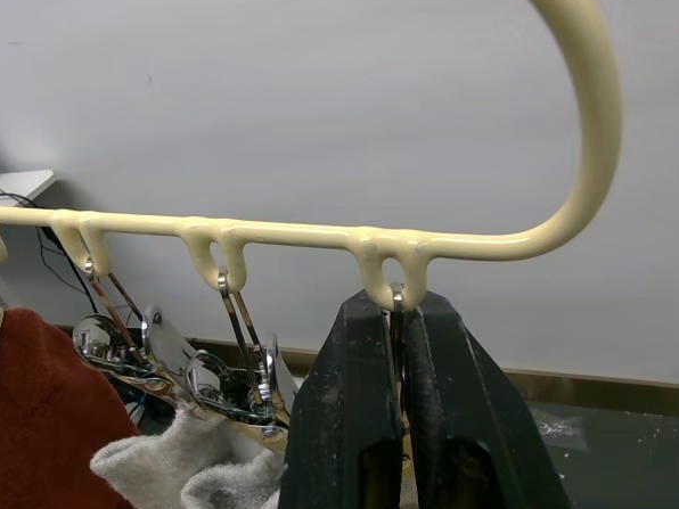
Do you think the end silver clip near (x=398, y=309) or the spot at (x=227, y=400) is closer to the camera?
the end silver clip near (x=398, y=309)

